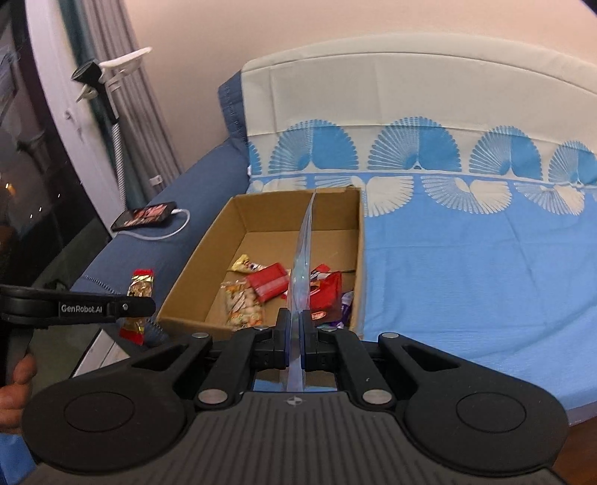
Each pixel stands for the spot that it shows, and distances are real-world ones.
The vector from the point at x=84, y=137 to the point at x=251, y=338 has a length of 1320 mm.
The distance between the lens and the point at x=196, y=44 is 821 mm.
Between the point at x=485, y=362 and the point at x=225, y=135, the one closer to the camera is the point at x=485, y=362.
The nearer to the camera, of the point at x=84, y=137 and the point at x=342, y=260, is the point at x=342, y=260.
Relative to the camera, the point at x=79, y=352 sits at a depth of 923 mm.
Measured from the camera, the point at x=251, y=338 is 92 mm away.
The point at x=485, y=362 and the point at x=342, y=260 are 325 mm apart.
